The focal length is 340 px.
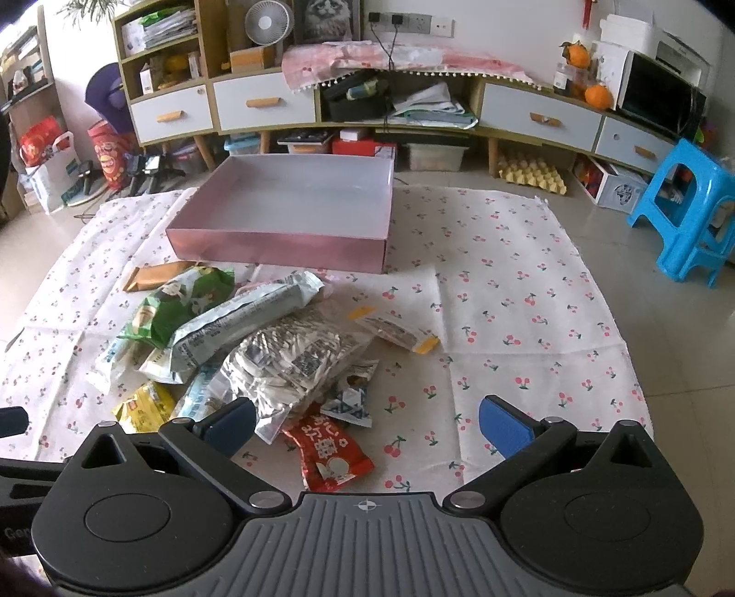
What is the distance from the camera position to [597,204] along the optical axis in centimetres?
111.0

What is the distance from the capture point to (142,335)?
24.4 centimetres

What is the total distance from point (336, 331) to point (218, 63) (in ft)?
4.037

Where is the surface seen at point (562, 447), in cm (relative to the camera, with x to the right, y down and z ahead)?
(4.9, 3.3, 7.3)

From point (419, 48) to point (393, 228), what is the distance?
91.0cm

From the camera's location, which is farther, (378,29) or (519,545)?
(378,29)

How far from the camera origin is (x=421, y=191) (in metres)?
0.468

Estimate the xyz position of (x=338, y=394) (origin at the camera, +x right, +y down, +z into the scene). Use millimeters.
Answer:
(-22, 57, 249)

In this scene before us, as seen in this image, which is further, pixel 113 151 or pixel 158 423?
pixel 113 151

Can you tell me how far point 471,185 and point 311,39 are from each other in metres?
0.838

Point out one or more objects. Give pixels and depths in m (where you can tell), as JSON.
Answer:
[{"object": "red packet", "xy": [329, 459], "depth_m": 0.214}, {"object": "empty pink box", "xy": [285, 245], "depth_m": 0.341}, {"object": "blue plastic stool", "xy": [685, 206]}, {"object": "small yellow-tipped packet", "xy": [398, 332], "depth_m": 0.285}]

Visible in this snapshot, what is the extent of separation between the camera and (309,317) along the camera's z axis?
0.275m

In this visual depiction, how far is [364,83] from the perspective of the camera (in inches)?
35.55

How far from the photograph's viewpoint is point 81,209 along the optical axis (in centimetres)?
114.6

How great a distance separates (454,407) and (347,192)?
33.6 cm

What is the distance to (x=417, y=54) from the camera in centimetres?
86.6

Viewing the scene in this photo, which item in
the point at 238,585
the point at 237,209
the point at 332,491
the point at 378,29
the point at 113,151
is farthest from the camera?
the point at 113,151

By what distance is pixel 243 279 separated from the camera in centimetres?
34.6
